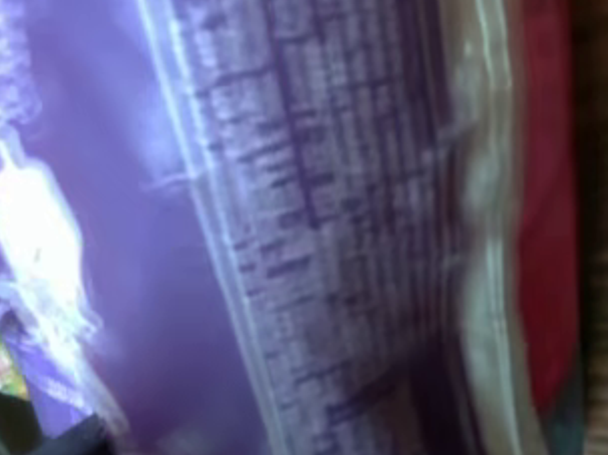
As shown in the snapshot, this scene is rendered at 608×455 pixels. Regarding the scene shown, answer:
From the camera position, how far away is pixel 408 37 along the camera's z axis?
5.8 cm

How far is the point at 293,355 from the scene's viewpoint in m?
0.07

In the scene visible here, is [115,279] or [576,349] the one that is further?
[576,349]

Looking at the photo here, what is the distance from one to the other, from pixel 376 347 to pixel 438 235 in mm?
14

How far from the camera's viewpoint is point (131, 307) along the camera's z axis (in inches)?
2.62

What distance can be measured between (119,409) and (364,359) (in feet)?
0.09

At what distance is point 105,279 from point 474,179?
3.9cm

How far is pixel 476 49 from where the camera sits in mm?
64

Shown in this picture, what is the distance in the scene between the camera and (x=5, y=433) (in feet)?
1.98

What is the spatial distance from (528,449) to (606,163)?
41 mm

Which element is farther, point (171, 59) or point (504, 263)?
point (504, 263)

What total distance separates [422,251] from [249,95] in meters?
0.03

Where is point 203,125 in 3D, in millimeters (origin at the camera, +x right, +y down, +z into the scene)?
(-8, -9, 56)

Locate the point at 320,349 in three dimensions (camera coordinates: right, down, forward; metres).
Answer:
(0.002, 0.012, 0.066)

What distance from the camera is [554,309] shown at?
0.09 meters

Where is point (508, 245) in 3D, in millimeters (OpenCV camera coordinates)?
(25, 2, 76)

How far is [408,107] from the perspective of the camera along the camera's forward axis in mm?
61

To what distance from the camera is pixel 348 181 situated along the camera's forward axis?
60 millimetres

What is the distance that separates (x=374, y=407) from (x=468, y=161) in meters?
0.03

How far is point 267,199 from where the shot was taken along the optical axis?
0.06 meters

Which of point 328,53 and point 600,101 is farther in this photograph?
point 600,101
